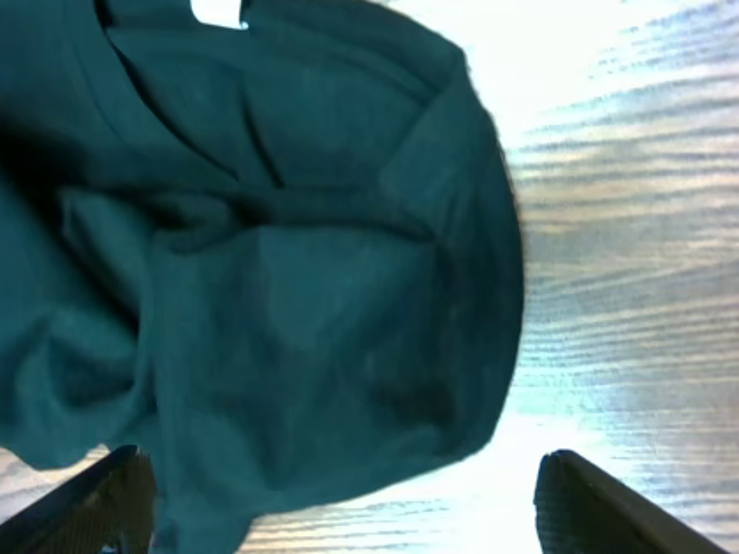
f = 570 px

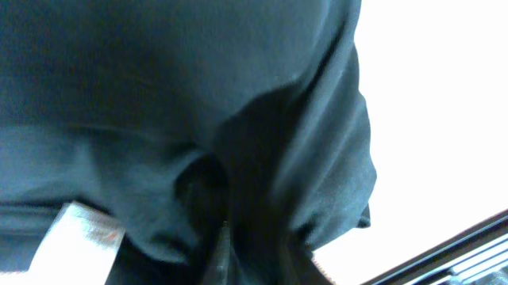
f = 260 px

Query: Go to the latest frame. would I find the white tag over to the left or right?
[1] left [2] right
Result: 1
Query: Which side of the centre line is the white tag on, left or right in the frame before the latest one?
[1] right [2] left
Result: 2
